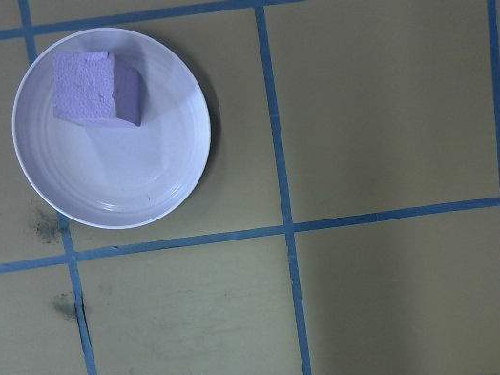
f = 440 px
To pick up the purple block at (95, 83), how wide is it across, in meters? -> 0.076 meters.
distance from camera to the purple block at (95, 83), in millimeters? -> 399 millimeters.
